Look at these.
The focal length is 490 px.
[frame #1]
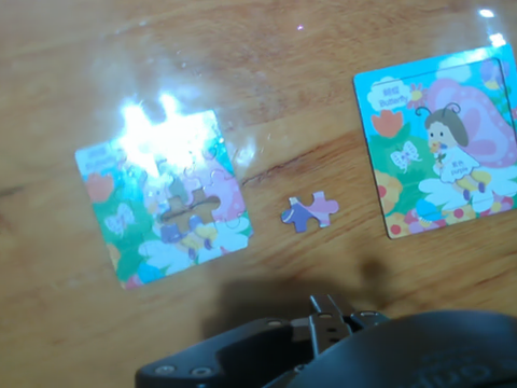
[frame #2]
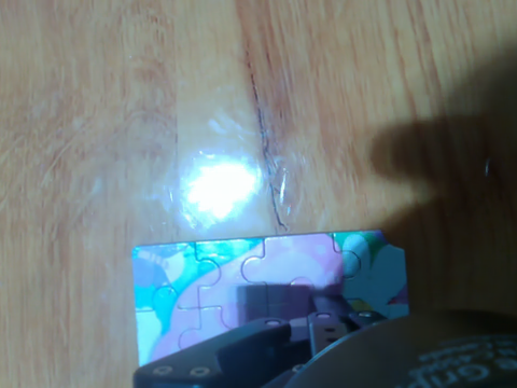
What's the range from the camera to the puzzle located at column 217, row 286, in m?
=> 0.218
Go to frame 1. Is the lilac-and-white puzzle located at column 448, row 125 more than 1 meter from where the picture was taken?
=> No.
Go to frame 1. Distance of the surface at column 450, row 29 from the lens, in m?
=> 0.444
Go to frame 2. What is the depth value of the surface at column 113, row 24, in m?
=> 0.221
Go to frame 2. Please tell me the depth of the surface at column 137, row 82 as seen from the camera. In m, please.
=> 0.221
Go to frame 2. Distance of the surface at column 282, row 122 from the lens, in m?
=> 0.216
